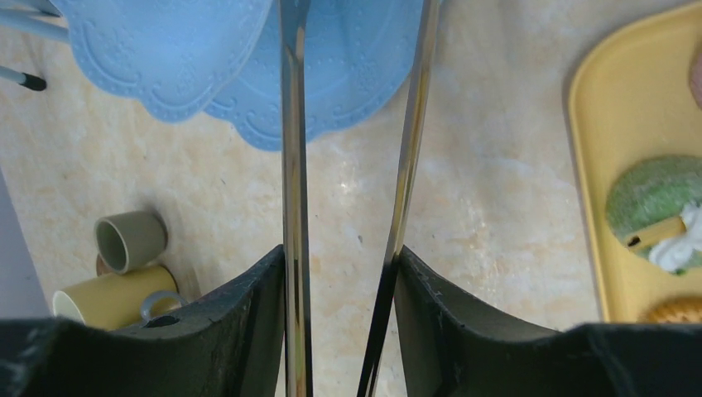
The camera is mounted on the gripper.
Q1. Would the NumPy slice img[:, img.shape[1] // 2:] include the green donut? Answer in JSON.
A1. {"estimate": "yes"}

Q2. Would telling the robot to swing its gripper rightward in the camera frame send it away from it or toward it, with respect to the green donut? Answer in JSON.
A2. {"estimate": "toward it"}

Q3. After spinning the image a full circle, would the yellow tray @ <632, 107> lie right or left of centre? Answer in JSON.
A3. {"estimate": "right"}

